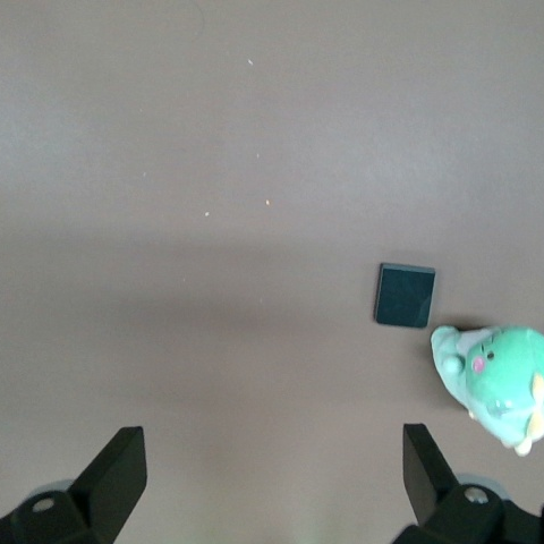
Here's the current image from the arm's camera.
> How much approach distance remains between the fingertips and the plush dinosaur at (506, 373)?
27.2 cm
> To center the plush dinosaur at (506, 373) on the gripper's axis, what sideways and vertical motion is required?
right 22.0 cm, down 7.4 cm
